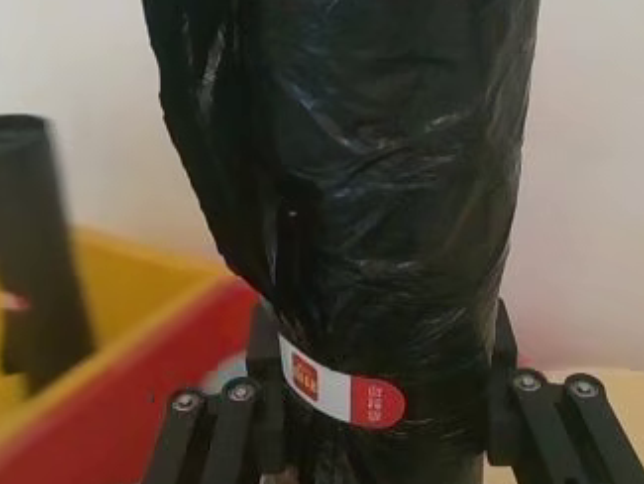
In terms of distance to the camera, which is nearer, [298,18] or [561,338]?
[298,18]

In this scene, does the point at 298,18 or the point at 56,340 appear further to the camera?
the point at 56,340

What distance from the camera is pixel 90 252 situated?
50.6 cm

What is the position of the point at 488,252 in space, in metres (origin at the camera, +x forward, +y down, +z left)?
(0.131, 0.002, -0.028)

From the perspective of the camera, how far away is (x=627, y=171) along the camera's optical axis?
1.090ft

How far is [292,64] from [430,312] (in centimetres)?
4.9

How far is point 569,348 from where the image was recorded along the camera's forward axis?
15.44 inches

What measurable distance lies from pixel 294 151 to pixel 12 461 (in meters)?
0.276

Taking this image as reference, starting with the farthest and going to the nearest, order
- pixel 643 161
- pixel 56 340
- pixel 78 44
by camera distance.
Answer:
pixel 78 44 → pixel 56 340 → pixel 643 161

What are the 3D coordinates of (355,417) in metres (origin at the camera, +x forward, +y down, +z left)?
(0.144, 0.032, -0.006)

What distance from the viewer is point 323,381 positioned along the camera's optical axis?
5.63 inches

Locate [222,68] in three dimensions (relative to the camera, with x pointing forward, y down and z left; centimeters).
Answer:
(11.2, -2.5, 1.4)

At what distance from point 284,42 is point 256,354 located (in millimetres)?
72

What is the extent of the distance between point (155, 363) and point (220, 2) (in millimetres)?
315

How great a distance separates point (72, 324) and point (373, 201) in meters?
0.364

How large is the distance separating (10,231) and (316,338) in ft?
1.026

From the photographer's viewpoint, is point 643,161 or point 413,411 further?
point 643,161

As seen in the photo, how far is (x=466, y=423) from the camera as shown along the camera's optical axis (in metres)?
0.149

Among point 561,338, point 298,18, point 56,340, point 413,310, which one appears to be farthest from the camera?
point 56,340

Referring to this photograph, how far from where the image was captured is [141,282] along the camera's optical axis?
19.13 inches

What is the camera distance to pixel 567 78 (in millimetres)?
327

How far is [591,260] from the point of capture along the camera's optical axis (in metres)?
0.364

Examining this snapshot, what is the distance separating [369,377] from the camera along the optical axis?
14.0cm
